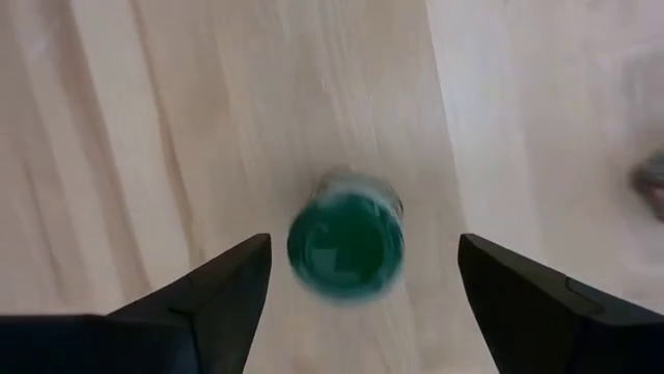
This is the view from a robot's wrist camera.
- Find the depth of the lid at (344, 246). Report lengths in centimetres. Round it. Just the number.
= 12
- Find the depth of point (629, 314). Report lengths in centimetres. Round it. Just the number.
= 6
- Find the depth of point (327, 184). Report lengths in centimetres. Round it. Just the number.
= 23
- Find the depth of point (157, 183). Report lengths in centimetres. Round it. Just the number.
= 24
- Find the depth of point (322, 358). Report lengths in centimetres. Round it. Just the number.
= 25
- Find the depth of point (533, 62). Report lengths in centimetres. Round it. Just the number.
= 21
